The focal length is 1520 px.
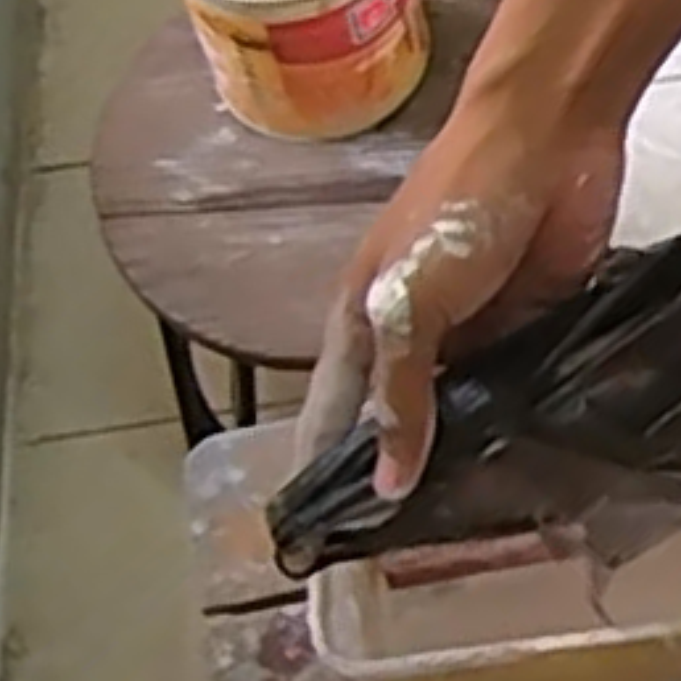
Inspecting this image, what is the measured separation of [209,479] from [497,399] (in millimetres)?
384

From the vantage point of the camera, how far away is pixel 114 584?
4.642 feet

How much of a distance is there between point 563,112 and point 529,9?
1.29 inches

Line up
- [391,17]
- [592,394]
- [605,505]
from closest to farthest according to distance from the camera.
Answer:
1. [592,394]
2. [605,505]
3. [391,17]

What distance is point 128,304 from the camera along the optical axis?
59.20 inches

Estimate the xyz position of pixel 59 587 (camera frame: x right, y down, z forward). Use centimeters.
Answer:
(-24.7, 21.6, 140.8)

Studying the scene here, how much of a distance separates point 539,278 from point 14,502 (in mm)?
1007

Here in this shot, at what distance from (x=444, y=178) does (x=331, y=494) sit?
0.389 feet

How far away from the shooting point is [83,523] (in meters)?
1.43

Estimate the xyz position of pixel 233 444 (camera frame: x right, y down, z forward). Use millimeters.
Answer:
(-58, 56, 853)

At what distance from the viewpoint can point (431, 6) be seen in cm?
106.1

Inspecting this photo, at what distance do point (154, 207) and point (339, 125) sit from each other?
134 mm

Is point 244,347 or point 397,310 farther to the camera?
point 244,347

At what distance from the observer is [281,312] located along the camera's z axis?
3.201 ft

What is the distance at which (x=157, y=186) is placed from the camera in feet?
3.36

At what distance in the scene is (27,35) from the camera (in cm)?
165.8

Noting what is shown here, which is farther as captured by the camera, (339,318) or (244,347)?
(244,347)

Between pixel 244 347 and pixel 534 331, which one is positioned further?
pixel 244 347

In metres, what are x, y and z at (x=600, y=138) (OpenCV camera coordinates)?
(0.081, -0.063, 0.465)

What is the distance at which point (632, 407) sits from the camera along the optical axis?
503 millimetres

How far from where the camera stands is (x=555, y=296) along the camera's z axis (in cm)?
50.5

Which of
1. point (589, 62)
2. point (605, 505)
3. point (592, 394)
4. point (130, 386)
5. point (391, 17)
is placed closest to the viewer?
point (589, 62)

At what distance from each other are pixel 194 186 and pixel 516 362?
55.8 centimetres
